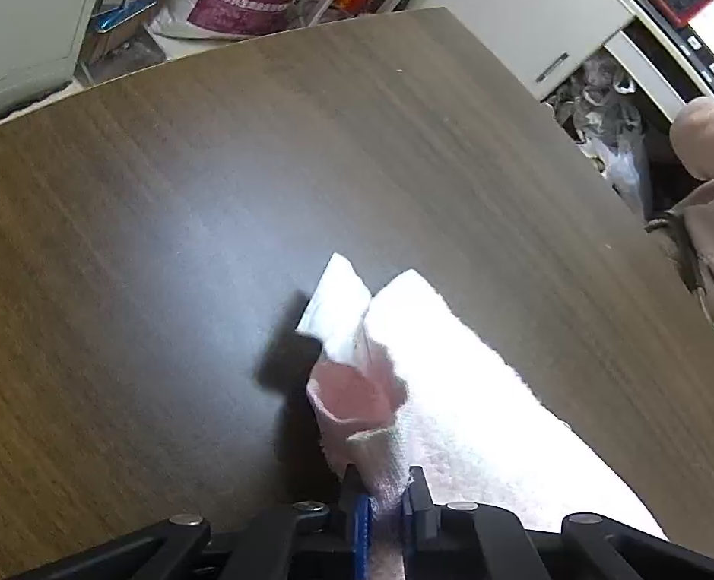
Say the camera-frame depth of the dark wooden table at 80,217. approx. 0.173 metres
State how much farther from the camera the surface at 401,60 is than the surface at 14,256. approx. 0.195 metres
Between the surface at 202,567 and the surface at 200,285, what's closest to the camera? the surface at 202,567
